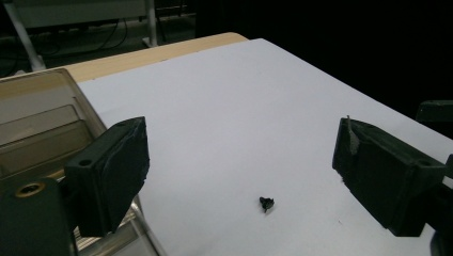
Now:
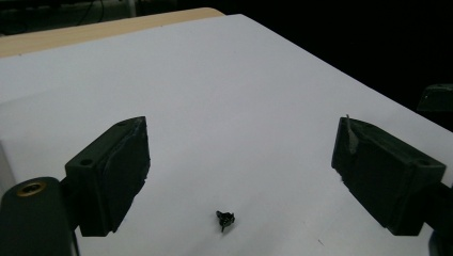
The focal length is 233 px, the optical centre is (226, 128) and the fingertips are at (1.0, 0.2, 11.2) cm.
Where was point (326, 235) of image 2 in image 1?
[345, 217]
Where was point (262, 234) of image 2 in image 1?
[295, 215]
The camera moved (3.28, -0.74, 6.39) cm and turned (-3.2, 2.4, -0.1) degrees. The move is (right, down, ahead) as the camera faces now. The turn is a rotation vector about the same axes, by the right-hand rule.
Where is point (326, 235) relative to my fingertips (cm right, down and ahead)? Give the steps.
Same point in image 1: (345, 217)
Lens distortion: small
With the camera's turn undone = (345, 217) rotated by (3.2, -2.4, 0.1) degrees = (331, 201)
Disparity in y = 201 - 235 = -34 px
Pixels from centre = 201 - 128 = 73 px
Depth = (focal length * move down - pixels from centre * move ahead) / disparity = (233 * (-0.74) - 73 * 6.39) / (-34) = (-172.42 - 466.47) / (-34) = -638.89 / (-34) = 18.8 cm
Right of the camera = (x - centre x) * depth / focal length = (326 - 226) * 18.8 / 233 = 8.1 cm
Down from the camera = (y - centre y) * depth / focal length = (235 - 128) * 18.8 / 233 = 8.6 cm
Offset = (right, down, depth) - fingertips = (8.1, 8.6, 18.8) - (1.0, 0.2, 11.2) = (7.1, 8.4, 7.6) cm
Between the fingers? no
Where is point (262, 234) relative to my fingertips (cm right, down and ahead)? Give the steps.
Same point in image 1: (295, 215)
Lens distortion: small
With the camera's turn undone = (295, 215) rotated by (3.2, -2.4, 0.1) degrees = (283, 200)
Disparity in y = 200 - 234 = -34 px
Pixels from centre = 200 - 128 = 72 px
Depth = (focal length * move down - pixels from centre * move ahead) / disparity = (233 * (-0.74) - 72 * 6.39) / (-34) = (-172.42 - 460.08) / (-34) = -632.5 / (-34) = 18.6 cm
Right of the camera = (x - centre x) * depth / focal length = (262 - 226) * 18.6 / 233 = 2.9 cm
Down from the camera = (y - centre y) * depth / focal length = (234 - 128) * 18.6 / 233 = 8.5 cm
Offset = (right, down, depth) - fingertips = (2.9, 8.5, 18.6) - (1.0, 0.2, 11.2) = (1.9, 8.3, 7.4) cm
Between the fingers? no
